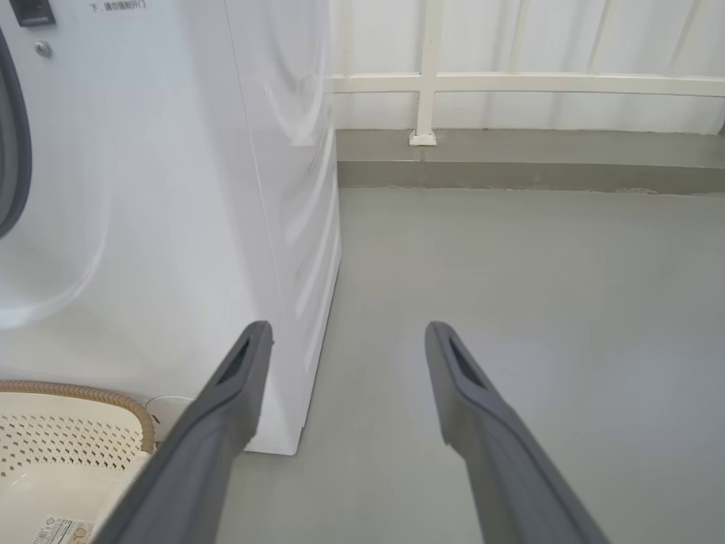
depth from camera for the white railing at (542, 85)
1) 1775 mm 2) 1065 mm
2) 1065 mm

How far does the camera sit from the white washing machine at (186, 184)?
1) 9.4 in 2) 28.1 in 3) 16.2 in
1) 9.4 in

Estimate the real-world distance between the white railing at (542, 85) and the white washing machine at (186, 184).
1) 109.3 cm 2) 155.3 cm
1) 109.3 cm

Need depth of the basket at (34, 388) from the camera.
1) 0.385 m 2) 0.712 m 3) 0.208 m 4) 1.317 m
1) 0.385 m

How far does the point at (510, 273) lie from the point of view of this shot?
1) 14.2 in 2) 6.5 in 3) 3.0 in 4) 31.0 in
4) 31.0 in

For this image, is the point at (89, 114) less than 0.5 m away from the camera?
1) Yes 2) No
1) Yes

